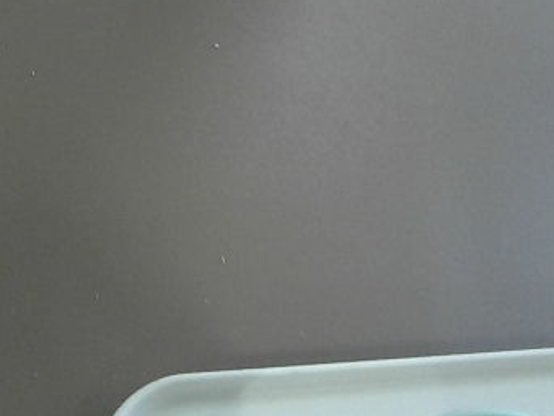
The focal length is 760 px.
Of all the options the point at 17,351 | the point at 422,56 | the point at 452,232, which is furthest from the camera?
the point at 422,56

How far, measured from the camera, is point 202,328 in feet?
1.051

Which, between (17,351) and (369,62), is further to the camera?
(369,62)

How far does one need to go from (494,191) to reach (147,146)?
17.4 cm

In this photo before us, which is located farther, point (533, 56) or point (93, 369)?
point (533, 56)

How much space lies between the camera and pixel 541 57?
1.374 feet

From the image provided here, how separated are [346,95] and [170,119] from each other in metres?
0.090

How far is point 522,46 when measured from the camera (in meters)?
0.417

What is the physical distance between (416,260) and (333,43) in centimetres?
11.7

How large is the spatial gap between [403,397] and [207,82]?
0.168 metres

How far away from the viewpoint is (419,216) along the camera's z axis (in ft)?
1.204

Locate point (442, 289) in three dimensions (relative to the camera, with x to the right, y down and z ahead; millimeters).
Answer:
(77, 38, 358)

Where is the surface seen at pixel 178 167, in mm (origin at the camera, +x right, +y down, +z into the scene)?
(-44, -18, 339)

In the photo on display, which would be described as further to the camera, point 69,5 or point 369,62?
point 369,62

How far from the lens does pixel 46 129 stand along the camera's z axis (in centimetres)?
32.7

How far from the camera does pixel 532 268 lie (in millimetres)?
376

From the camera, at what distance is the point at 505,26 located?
1.373 feet

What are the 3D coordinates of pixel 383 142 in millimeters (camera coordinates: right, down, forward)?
(52, -32, 374)

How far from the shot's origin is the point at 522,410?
1.142ft

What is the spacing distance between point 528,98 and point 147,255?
222mm

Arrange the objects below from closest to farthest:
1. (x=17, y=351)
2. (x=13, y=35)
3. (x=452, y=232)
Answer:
(x=17, y=351), (x=13, y=35), (x=452, y=232)

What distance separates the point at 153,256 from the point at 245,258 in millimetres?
40

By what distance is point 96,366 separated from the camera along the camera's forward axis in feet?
0.996
